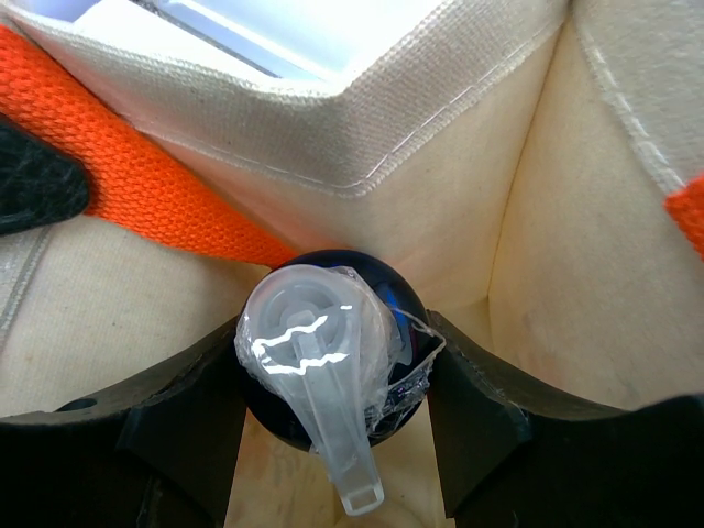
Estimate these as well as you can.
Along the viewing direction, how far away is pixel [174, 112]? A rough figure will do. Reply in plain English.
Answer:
95 mm.
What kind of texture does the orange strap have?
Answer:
A coarse woven texture
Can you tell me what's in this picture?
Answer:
A close-up view into a cream fabric bag with orange straps, where a dark round object with a clear plastic top, partly covered in clear wrap, sits between two black gripper fingers.
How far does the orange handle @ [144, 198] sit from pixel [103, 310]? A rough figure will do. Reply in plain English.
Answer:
Looks like 31 mm.
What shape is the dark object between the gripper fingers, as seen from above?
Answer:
Round
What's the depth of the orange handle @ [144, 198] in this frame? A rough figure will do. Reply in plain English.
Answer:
About 111 mm from the camera.
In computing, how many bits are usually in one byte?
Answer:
Eight
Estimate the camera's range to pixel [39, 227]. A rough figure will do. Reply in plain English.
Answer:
102 mm or so.
